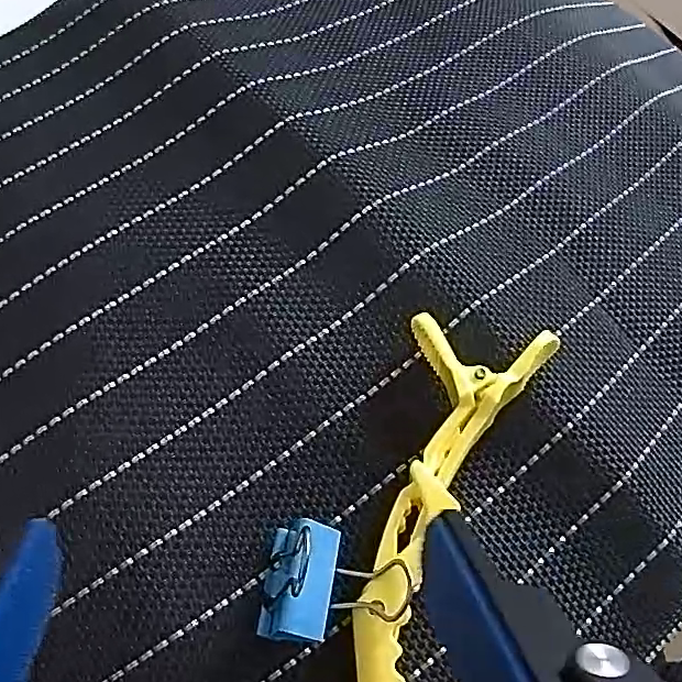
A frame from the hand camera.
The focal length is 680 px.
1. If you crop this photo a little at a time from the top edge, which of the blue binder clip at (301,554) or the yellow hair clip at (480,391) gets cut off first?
the yellow hair clip
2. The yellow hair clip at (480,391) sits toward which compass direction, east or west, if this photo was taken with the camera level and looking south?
west
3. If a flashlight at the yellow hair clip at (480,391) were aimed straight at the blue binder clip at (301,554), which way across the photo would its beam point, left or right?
left
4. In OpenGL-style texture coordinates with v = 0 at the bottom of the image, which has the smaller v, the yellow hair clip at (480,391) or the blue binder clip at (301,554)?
the blue binder clip
